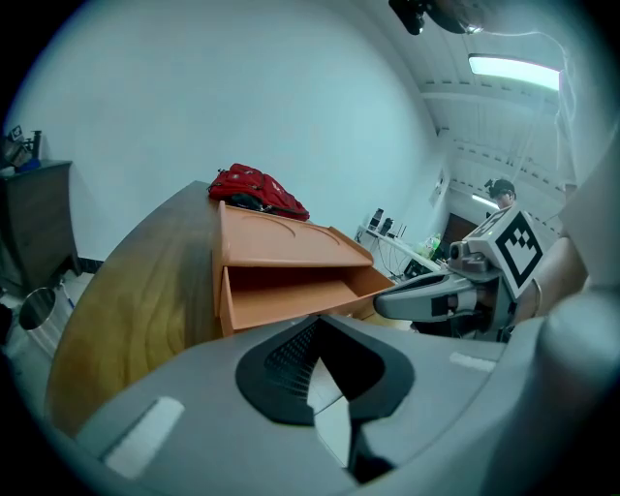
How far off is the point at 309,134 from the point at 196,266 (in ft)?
3.317

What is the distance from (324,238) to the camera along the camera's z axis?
0.857 ft

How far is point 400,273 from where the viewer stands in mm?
2779

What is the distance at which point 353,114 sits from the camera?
2.854 feet

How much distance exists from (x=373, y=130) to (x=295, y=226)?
4.496ft

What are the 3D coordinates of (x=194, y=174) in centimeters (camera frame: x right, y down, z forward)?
(-63.3, -38.7, 61.4)

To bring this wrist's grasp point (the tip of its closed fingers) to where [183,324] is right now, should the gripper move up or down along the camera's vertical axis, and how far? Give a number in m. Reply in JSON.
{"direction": "down", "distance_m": 0.021}

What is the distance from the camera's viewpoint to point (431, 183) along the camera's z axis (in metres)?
1.902

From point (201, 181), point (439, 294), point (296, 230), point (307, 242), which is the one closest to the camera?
point (439, 294)

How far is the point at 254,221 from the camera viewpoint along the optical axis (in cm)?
19.7

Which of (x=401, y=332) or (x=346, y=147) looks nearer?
(x=401, y=332)

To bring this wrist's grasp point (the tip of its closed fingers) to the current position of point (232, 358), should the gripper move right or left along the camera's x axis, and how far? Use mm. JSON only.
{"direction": "left", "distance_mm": 42}

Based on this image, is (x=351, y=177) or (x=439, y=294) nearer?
(x=439, y=294)

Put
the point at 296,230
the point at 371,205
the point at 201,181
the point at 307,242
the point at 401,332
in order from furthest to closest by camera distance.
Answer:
the point at 371,205 > the point at 201,181 > the point at 296,230 > the point at 307,242 > the point at 401,332

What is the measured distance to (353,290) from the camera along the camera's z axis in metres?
0.274

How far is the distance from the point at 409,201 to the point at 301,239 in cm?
233.2

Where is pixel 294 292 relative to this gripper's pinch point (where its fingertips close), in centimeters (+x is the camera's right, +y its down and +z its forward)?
(-3.3, 1.1, 9.0)

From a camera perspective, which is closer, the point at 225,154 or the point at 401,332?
the point at 401,332

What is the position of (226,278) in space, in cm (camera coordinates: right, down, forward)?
(-6.3, 2.3, 9.7)

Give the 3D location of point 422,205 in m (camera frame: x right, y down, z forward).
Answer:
(1.803, -0.665, 2.007)

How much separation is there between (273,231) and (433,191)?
2829 millimetres

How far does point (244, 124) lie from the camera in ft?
2.016

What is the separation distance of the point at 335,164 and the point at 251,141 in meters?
0.630

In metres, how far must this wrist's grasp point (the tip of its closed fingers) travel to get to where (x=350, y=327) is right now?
0.031

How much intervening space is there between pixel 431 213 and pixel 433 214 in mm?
183

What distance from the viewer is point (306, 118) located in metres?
0.752

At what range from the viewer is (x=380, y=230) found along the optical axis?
155.4 centimetres
